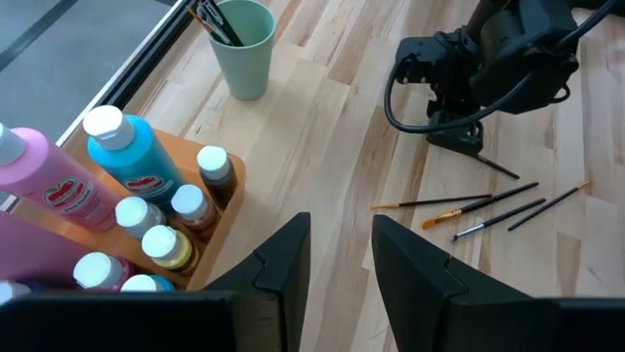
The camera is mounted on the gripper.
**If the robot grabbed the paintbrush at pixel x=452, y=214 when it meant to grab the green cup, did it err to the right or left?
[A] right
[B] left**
A

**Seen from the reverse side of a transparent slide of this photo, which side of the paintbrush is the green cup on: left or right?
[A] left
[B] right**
B

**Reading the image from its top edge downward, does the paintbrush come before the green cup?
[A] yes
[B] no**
B

